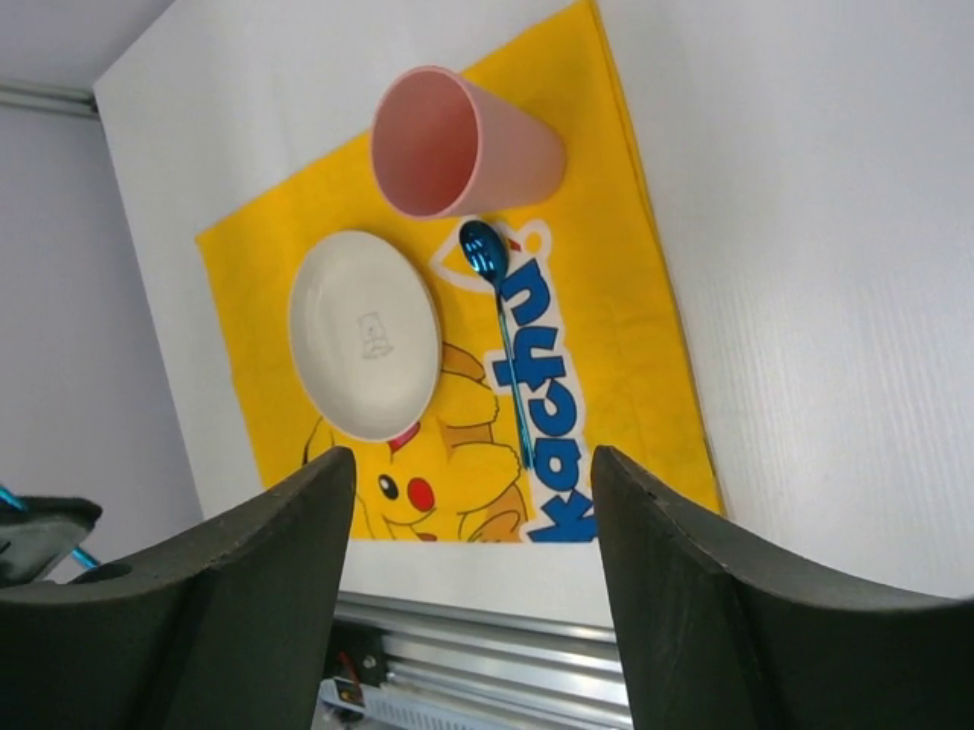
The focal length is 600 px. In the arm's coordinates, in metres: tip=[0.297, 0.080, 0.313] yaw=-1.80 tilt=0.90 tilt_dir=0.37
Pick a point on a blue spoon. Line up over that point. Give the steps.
Blue spoon: pixel (484, 250)
Spot straight below the gripper: (739, 339)
Offset right in the picture ≈ -0.189 m
Offset up in the picture ≈ 0.059 m
Picture right, in the arm's axes = (cos(yaw), sin(yaw)) = (cos(-1.80), sin(-1.80)) = (-0.227, -0.974)
Picture up, in the arm's axes = (-sin(yaw), cos(yaw)) = (0.974, -0.227)
Move = offset right × picture right + offset up × picture up = -0.189 × (-0.227, -0.974) + 0.059 × (0.974, -0.227) = (0.100, 0.171) m
Target = tip + move = (0.297, 0.080) + (0.100, 0.171) = (0.397, 0.251) m
Length of the move = √(0.100² + 0.171²) = 0.198 m
Lined up before moving (within 0.02 m)? 0.198 ≥ 0.02, so no
